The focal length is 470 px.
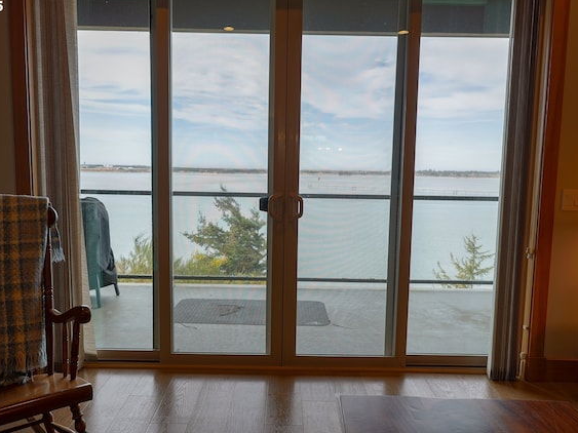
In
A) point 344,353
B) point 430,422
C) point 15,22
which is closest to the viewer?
point 430,422

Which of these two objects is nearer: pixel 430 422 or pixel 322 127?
pixel 430 422

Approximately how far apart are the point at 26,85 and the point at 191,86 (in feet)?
2.87

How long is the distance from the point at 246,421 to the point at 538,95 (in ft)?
7.62

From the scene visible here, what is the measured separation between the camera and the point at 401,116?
2.76 metres

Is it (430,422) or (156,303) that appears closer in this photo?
(430,422)

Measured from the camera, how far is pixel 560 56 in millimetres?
2531

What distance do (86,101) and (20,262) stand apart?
1.24 m

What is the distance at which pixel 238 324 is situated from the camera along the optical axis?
9.55 ft

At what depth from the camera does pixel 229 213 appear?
2.84 m

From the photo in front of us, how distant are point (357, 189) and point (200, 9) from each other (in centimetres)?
139

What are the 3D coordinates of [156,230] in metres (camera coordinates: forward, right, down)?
(2.84, -0.81, 0.08)

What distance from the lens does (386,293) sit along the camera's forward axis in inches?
114

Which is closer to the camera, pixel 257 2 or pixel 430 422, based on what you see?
pixel 430 422

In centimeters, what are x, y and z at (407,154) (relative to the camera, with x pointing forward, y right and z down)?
(275, 69, -36)

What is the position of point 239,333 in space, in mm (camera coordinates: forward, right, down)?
(2918, -308, 735)

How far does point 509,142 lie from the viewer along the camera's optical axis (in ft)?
8.60

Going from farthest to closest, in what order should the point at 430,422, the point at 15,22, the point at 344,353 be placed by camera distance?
the point at 344,353
the point at 15,22
the point at 430,422

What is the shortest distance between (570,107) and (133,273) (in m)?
2.70

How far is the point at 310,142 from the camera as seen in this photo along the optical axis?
278cm

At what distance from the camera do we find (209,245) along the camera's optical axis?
2.87 metres

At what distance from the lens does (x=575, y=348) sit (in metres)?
2.76

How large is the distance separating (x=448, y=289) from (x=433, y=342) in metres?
0.35
